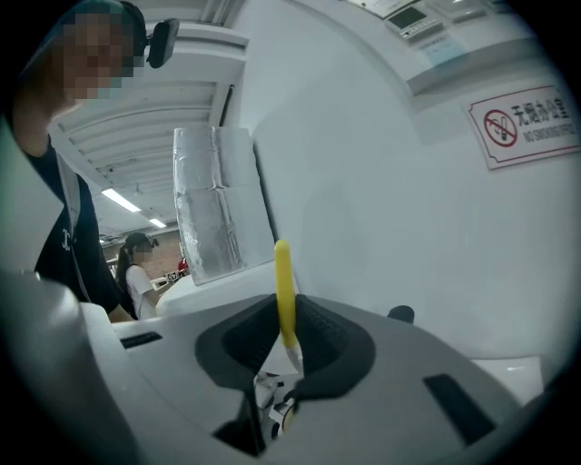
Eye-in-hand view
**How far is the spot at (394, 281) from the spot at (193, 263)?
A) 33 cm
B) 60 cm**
B

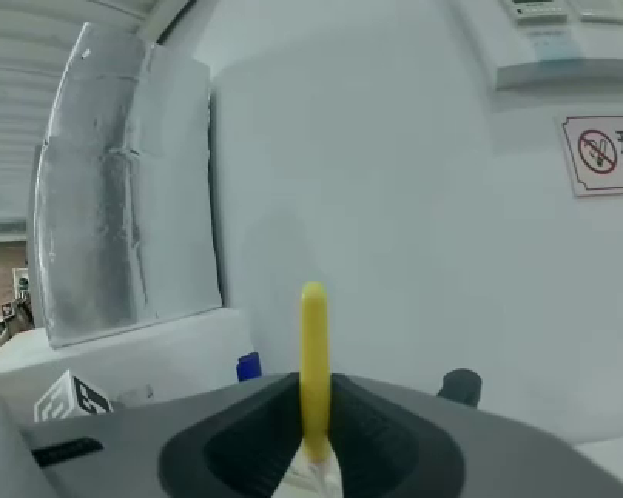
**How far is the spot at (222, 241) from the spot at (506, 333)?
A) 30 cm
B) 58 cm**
B

